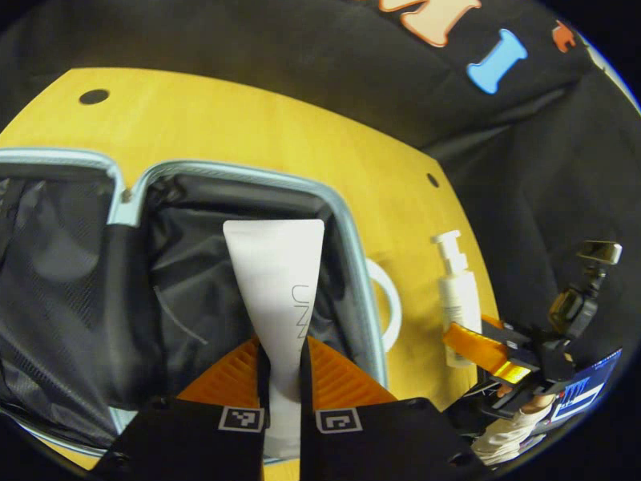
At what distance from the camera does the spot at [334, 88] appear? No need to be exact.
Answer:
I'd say 48 centimeters.
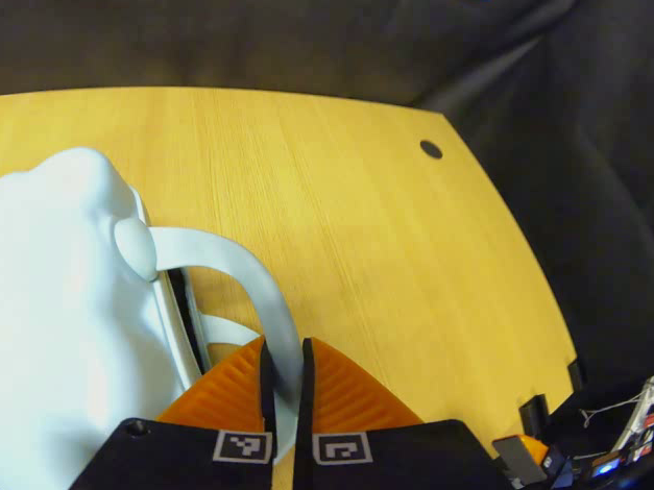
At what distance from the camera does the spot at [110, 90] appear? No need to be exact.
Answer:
I'd say 38 centimeters.
